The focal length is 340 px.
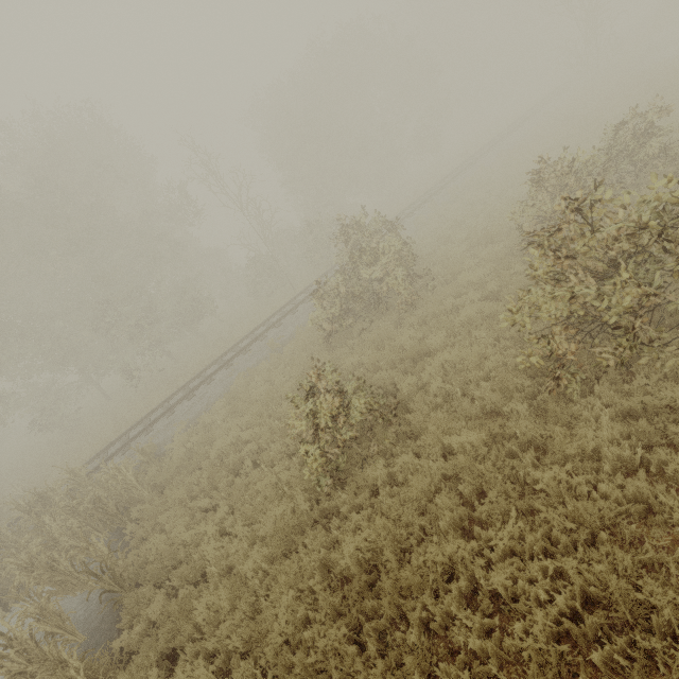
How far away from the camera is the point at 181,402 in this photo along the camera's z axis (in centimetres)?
1502

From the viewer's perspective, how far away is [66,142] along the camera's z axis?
21141 mm

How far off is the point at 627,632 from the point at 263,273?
26.2 metres

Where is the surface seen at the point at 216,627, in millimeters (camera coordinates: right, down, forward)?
(-2077, 4882, 5754)

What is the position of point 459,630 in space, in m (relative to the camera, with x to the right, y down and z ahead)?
(1.48, 3.58, 4.17)

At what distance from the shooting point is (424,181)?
103 ft

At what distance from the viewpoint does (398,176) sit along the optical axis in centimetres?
3203

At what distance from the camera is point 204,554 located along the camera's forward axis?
725 centimetres

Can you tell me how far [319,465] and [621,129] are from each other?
11.9 metres

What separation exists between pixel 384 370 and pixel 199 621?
622 centimetres

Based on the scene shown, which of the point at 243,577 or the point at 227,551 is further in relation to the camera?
the point at 227,551

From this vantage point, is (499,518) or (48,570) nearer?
(499,518)

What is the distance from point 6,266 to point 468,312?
78.4 ft

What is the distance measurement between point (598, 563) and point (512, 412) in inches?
111

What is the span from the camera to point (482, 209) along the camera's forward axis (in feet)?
50.7

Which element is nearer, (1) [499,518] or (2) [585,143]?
(1) [499,518]

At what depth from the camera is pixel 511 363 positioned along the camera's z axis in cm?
706

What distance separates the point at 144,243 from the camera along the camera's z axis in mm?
22188

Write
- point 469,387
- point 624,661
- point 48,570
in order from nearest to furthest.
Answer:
point 624,661, point 469,387, point 48,570

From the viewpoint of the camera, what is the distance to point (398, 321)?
1168 centimetres

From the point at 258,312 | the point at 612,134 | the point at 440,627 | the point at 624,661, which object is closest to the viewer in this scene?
the point at 624,661

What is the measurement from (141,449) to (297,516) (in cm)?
770
